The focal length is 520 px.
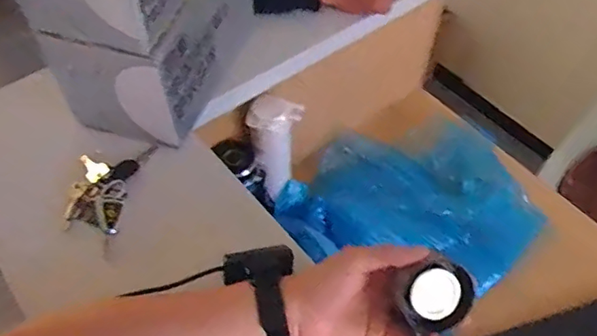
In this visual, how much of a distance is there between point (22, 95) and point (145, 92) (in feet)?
0.74

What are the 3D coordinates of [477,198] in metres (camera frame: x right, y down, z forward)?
(0.323, 0.055, 0.940)

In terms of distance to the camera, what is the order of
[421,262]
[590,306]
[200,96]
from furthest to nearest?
[590,306], [200,96], [421,262]

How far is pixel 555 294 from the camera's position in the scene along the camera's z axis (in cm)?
88.8

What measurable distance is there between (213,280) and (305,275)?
94mm

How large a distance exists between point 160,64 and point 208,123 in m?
0.20

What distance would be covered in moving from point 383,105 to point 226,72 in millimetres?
429

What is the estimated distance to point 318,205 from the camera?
2.958 feet

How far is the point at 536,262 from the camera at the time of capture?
91.5cm

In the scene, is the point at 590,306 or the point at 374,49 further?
the point at 374,49

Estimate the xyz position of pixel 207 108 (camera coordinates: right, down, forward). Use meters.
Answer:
(-0.119, -0.078, 0.685)

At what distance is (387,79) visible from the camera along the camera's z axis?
3.372 ft

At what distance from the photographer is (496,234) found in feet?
2.93

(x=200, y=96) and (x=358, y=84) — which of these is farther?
(x=358, y=84)

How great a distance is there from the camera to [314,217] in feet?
2.97

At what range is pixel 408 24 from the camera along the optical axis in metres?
0.98

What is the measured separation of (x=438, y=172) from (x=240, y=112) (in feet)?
1.37

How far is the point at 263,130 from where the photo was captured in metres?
0.79

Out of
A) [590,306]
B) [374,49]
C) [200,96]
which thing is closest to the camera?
[200,96]

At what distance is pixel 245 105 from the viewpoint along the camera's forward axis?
0.76 meters

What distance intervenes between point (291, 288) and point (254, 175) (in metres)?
0.33

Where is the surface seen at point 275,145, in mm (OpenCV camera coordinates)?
(-36, -36, 813)
